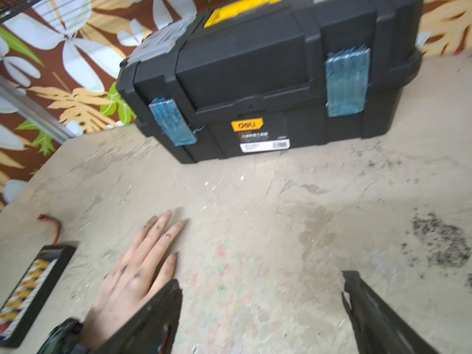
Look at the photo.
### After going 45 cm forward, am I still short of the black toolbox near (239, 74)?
Nope

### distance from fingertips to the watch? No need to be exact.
About 26 cm

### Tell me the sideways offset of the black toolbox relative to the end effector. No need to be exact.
Left: 3 cm

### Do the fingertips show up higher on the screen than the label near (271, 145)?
Nope

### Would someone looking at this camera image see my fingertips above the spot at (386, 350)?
Yep

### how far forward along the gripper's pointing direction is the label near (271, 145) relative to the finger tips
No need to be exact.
About 27 cm

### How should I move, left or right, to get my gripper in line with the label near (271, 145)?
Right

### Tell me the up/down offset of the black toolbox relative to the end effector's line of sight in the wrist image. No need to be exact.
Up: 8 cm

